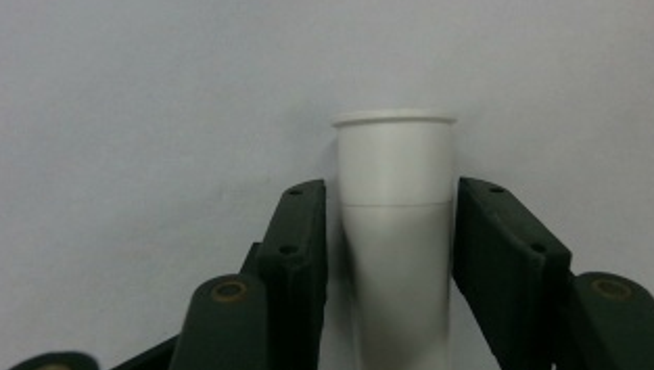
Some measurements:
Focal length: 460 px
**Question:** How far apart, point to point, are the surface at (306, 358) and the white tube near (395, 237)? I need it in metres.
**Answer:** 0.029

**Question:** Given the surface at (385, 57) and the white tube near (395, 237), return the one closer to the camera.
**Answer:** white tube near (395, 237)

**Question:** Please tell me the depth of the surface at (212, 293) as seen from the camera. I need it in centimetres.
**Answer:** 6.6

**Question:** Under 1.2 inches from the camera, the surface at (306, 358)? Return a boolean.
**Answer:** false

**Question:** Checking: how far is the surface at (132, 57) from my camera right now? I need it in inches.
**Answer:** 4.4

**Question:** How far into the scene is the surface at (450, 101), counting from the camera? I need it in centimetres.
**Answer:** 11.0

